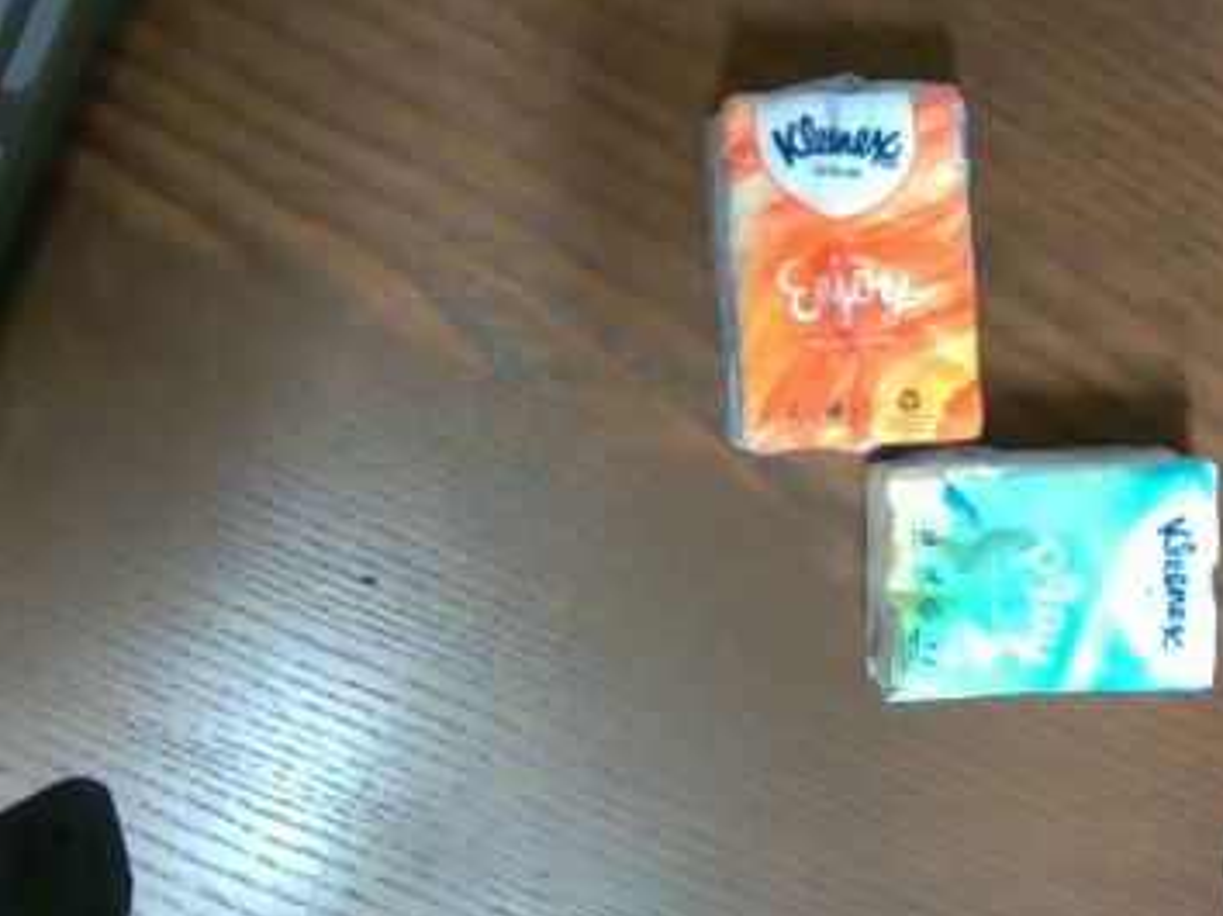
Input: What's the orange Kleenex pack's width?
A. 26 millimeters
B. 13 millimeters
C. 53 millimeters
D. 6 millimeters
Output: C
Input: Exceeds 100 millimeters in width: the pale green packet?
A. Yes
B. No
Output: B
Input: What is the length of the orange Kleenex pack at its widest or tallest, whichever is longer?
A. 110 millimeters
B. 161 millimeters
C. 75 millimeters
Output: C
Input: The pale green packet length?
A. 73 millimeters
B. 278 millimeters
C. 143 millimeters
D. 38 millimeters
Output: A
